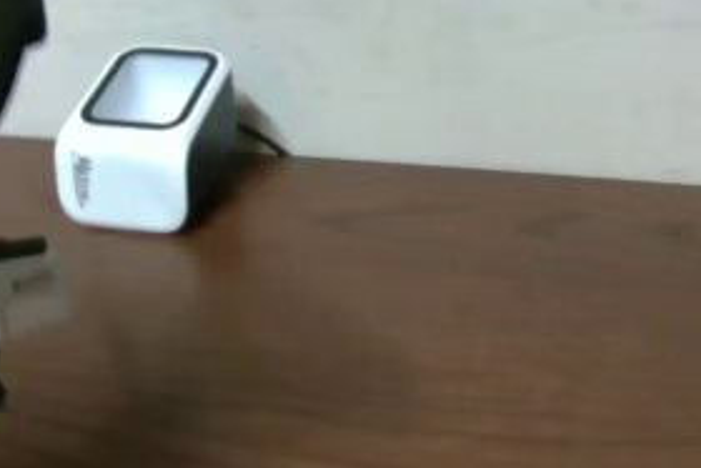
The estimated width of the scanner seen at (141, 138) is 113 mm.
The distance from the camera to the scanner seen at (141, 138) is 484 mm.
